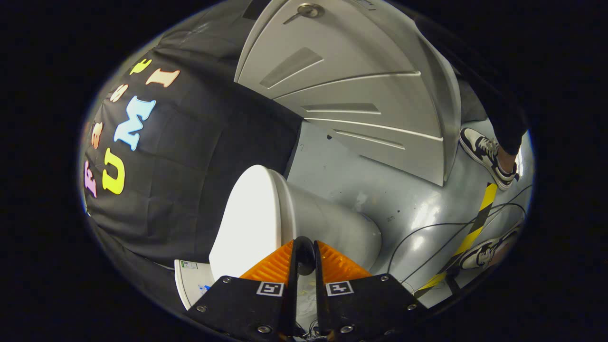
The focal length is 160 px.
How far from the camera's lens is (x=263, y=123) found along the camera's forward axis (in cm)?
102.1

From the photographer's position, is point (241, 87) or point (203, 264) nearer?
point (203, 264)

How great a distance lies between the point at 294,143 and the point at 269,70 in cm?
105.2

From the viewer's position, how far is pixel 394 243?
360mm

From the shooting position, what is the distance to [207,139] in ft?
2.61

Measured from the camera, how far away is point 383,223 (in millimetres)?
416

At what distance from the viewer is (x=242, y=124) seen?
0.92m

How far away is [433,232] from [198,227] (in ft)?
4.05

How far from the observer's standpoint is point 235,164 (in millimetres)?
947

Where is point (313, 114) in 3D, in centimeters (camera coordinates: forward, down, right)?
(35.5, -17.6, 1.4)

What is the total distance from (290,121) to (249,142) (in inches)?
16.28

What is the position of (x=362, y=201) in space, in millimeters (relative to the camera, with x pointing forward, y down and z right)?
(500, 95, 185)

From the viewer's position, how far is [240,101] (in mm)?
874

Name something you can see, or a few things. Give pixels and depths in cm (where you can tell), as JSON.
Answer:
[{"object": "white tank", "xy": [190, 282]}, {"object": "grey panelled door", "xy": [361, 90], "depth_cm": 15.2}, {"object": "grey bowl", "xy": [337, 228]}, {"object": "grey floor", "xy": [408, 199], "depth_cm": 37.7}]

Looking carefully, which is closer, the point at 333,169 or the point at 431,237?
the point at 431,237

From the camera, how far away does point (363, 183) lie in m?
0.52

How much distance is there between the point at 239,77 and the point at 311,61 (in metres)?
0.24

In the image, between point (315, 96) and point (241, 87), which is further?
point (241, 87)
